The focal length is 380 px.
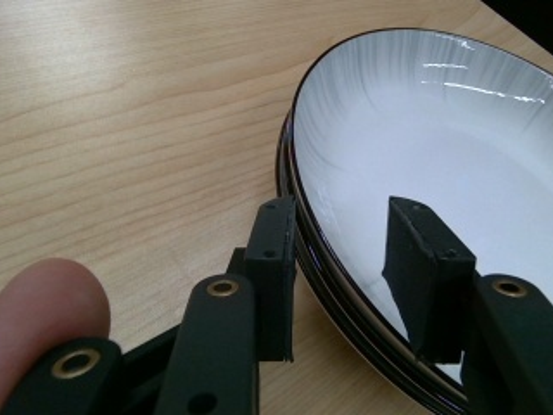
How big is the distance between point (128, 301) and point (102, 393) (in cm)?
8.4

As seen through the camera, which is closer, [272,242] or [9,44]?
[272,242]

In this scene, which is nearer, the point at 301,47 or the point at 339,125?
the point at 339,125

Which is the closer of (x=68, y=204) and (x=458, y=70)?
(x=68, y=204)

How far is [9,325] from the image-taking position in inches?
2.18

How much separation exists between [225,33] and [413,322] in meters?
0.20

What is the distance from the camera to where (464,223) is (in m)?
0.17

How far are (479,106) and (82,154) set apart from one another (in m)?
0.19

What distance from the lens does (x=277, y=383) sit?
0.12m

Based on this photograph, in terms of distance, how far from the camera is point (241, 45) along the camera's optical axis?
220 millimetres

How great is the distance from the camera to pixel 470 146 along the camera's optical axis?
0.19m

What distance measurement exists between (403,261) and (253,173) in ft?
0.32

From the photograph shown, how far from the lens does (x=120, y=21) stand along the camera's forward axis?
21.0 centimetres

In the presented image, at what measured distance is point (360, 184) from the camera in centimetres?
15.8

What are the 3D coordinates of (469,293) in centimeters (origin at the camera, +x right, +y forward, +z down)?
(3.6, 6.8, 1.6)

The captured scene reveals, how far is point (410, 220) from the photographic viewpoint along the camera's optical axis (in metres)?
0.08

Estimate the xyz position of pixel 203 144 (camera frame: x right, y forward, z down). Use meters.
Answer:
(-0.033, 0.174, -0.029)
